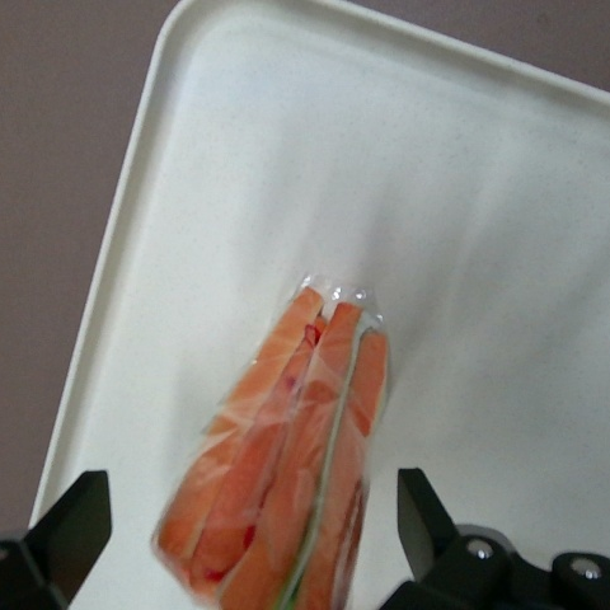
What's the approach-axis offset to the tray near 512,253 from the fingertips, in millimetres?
35
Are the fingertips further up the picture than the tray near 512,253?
No
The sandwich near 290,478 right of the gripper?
Yes
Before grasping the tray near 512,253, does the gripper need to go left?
No
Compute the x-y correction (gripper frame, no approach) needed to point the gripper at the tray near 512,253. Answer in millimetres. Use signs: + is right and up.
(92, 69)
